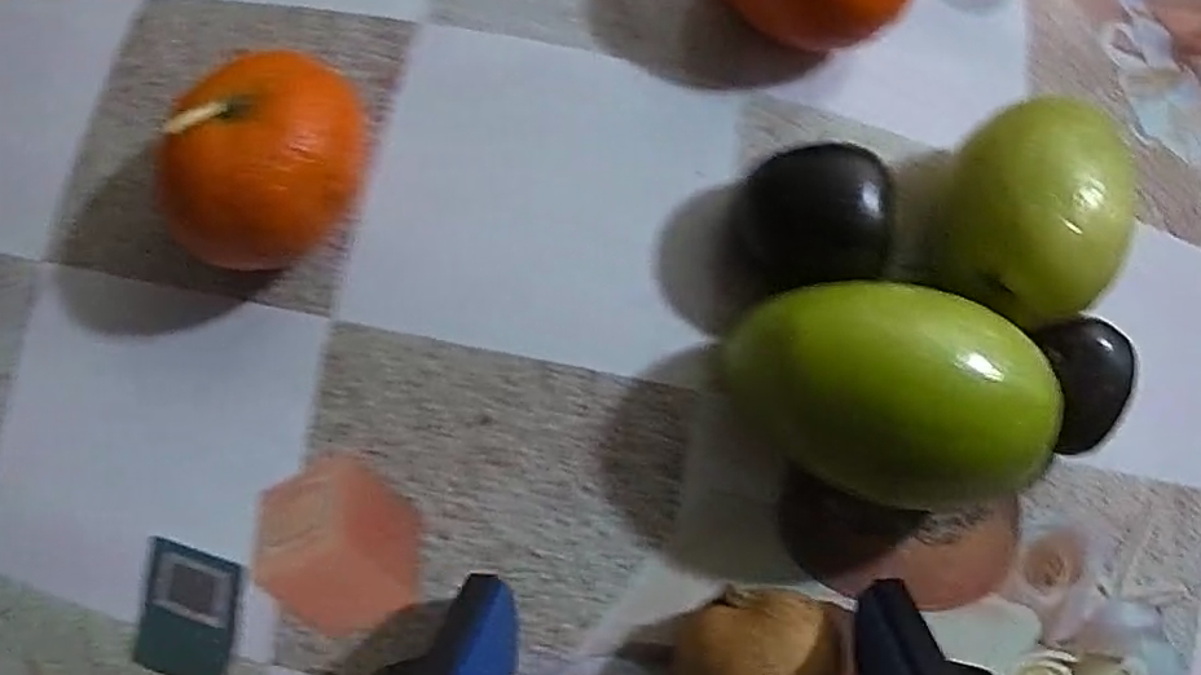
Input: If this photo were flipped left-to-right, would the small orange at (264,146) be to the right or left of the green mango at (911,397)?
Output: right
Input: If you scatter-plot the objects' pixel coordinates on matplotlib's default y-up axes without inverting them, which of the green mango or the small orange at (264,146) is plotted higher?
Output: the green mango
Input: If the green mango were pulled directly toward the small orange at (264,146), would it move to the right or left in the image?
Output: left
